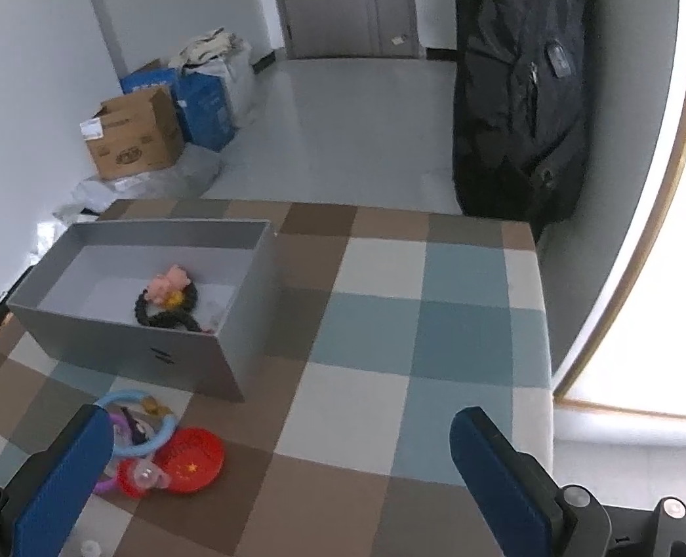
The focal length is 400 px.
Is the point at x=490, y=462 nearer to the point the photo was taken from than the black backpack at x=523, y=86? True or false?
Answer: True.
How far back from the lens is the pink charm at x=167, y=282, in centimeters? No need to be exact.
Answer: 27
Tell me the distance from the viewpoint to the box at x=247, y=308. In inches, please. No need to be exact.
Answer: 9
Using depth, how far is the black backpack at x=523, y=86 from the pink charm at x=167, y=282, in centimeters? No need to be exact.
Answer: 39
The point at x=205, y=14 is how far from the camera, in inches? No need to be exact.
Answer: 61
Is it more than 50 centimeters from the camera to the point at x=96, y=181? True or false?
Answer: True.
